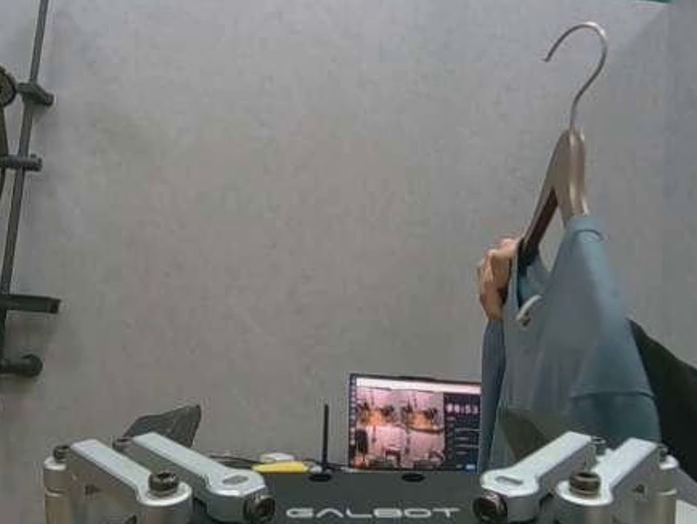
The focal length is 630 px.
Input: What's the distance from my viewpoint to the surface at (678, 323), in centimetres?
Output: About 178.3 centimetres
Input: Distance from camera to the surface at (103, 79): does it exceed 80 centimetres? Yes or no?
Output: Yes
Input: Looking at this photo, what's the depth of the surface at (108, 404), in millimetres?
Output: About 1629 millimetres
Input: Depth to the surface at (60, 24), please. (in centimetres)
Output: About 172.1 centimetres
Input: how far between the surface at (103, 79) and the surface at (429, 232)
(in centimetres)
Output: About 100.3 centimetres
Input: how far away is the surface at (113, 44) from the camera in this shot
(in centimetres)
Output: About 173.4 centimetres
